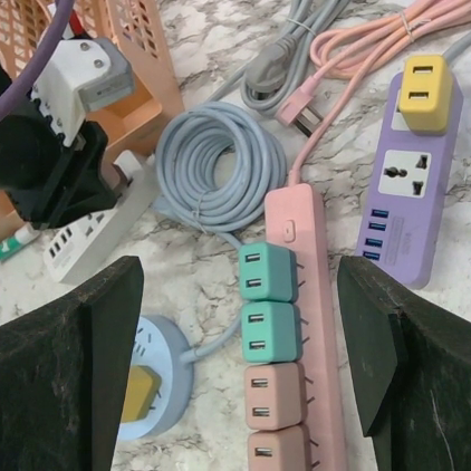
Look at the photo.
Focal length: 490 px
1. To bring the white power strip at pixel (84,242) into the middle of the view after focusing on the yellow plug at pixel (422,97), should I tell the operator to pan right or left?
left
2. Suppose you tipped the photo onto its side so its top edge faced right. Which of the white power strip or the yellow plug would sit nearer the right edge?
the yellow plug
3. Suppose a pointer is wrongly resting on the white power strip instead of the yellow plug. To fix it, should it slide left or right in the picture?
right
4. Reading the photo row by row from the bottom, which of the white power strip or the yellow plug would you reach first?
the white power strip
